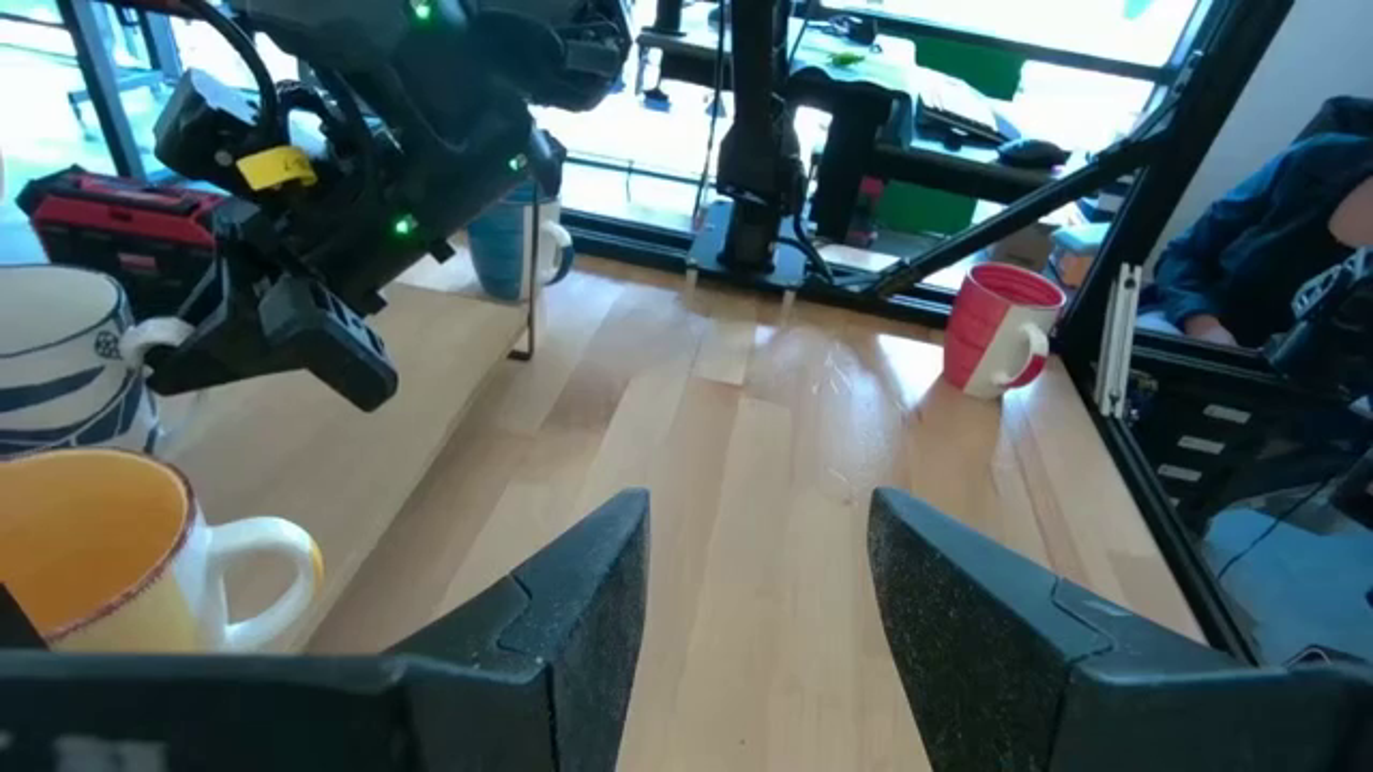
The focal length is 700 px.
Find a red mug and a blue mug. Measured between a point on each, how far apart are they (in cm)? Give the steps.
Red mug: at (1009, 303), depth ~ 58.1 cm
Blue mug: at (503, 228), depth ~ 61.2 cm
Difference across the image ~ 43.9 cm
Depth difference = 61.2 - 58.1 = 3.1 cm
Total distance = sqrt(difference across the image**2 + depth difference**2) = sqrt(43.9**2 + 3.1**2) = 44.0 cm
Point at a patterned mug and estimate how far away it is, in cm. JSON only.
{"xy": [78, 404], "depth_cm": 28.9}
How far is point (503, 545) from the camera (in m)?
0.425
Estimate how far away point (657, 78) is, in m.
1.233
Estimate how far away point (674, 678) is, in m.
0.370
